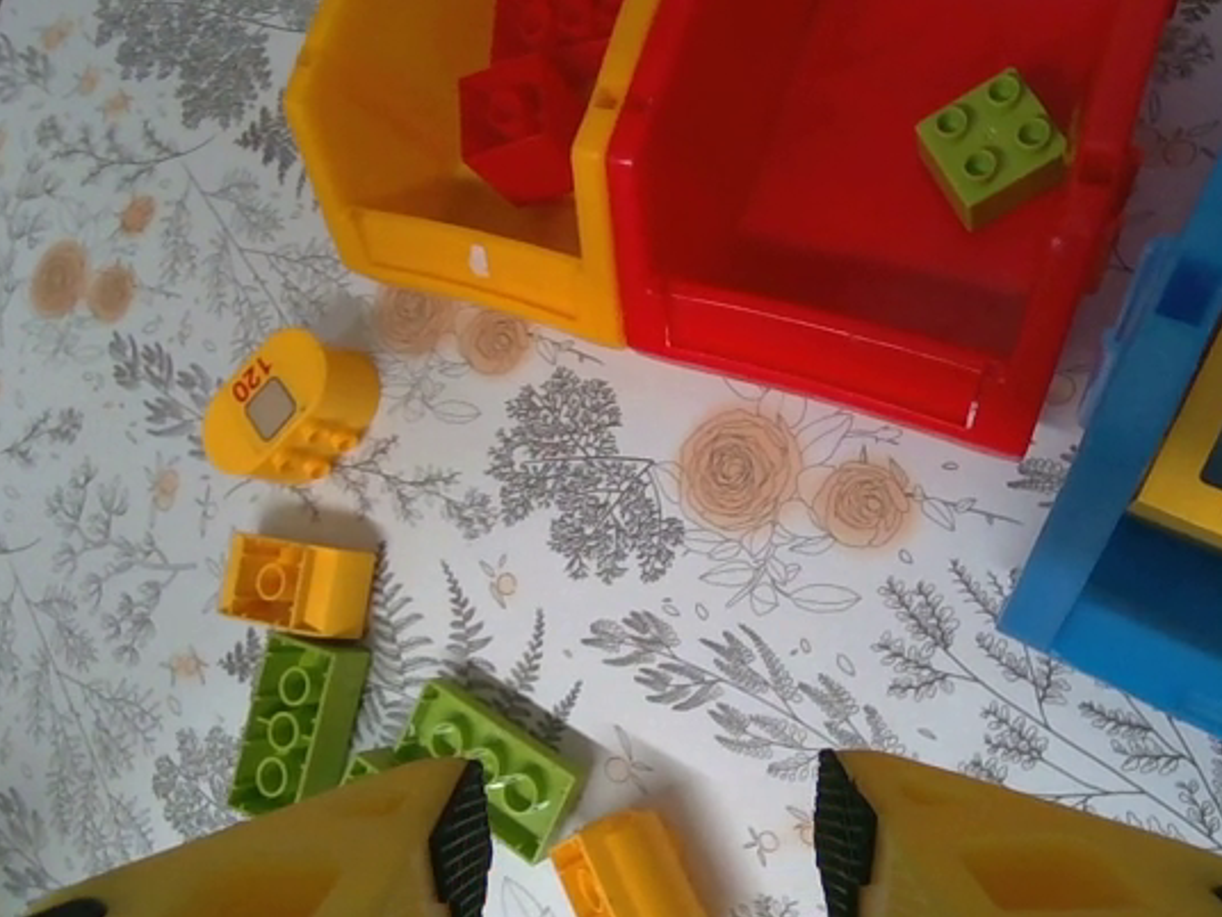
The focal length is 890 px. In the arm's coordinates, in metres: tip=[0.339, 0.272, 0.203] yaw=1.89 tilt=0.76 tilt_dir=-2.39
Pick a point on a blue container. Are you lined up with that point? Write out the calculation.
Blue container: at (1136, 571)
Where the gripper would land if it went straight down: (881, 710)
Offset right in the image ≈ 0.072 m
Offset up in the image ≈ 0.035 m
Image right, in the arm's axes = (cos(yaw), sin(yaw)) = (cos(1.89), sin(1.89)) = (-0.314, 0.949)
Image up, in the arm's axes = (-sin(yaw), cos(yaw)) = (-0.949, -0.314)
Move = offset right * image right + offset up * image up = 0.072 * (-0.314, 0.949) + 0.035 * (-0.949, -0.314) = (-0.056, 0.057) m
Goal = tip + move = (0.339, 0.272) + (-0.056, 0.057) = (0.283, 0.329) m
Distance to move = sqrt((-0.056)^2 + 0.057^2) = 0.080 m
Lined up (within 0.02 m)? 0.080 >= 0.02, so no
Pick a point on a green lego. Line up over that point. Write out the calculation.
Green lego: at (992, 142)
Where the gripper would land if it went straight down: (881, 710)
Offset right in the image ≈ 0.048 m
Offset up in the image ≈ 0.157 m
Image right, in the arm's axes = (cos(yaw), sin(yaw)) = (cos(1.89), sin(1.89)) = (-0.314, 0.949)
Image up, in the arm's axes = (-sin(yaw), cos(yaw)) = (-0.949, -0.314)
Move = offset right * image right + offset up * image up = 0.048 * (-0.314, 0.949) + 0.157 * (-0.949, -0.314) = (-0.164, -0.004) m
Goal = tip + move = (0.339, 0.272) + (-0.164, -0.004) = (0.175, 0.268) m
Distance to move = sqrt((-0.164)^2 + (-0.004)^2) = 0.164 m
Lined up before moving (within 0.02 m)? 0.164 >= 0.02, so no
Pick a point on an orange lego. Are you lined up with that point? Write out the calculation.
Orange lego: at (634, 902)
Where the gripper would land if it went straight down: (881, 710)
Offset right in the image ≈ -0.066 m
Offset up in the image ≈ -0.051 m
Image right, in the arm's axes = (cos(yaw), sin(yaw)) = (cos(1.89), sin(1.89)) = (-0.314, 0.949)
Image up, in the arm's axes = (-sin(yaw), cos(yaw)) = (-0.949, -0.314)
Move = offset right * image right + offset up * image up = -0.066 * (-0.314, 0.949) + (-0.051) * (-0.949, -0.314) = (0.069, -0.047) m
Goal = tip + move = (0.339, 0.272) + (0.069, -0.047) = (0.408, 0.225) m
Distance to move = sqrt(0.069^2 + (-0.047)^2) = 0.083 m
Lined up (within 0.02 m)? 0.083 >= 0.02, so no
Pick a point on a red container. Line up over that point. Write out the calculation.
Red container: at (817, 343)
Where the gripper would land if it went straight down: (881, 710)
Offset right in the image ≈ -0.003 m
Offset up in the image ≈ 0.098 m
Image right, in the arm's axes = (cos(yaw), sin(yaw)) = (cos(1.89), sin(1.89)) = (-0.314, 0.949)
Image up, in the arm's axes = (-sin(yaw), cos(yaw)) = (-0.949, -0.314)
Move = offset right * image right + offset up * image up = -0.003 * (-0.314, 0.949) + 0.098 * (-0.949, -0.314) = (-0.092, -0.034) m
Goal = tip + move = (0.339, 0.272) + (-0.092, -0.034) = (0.247, 0.238) m
Distance to move = sqrt((-0.092)^2 + (-0.034)^2) = 0.098 m
Lined up before moving (within 0.02 m)? 0.098 >= 0.02, so no
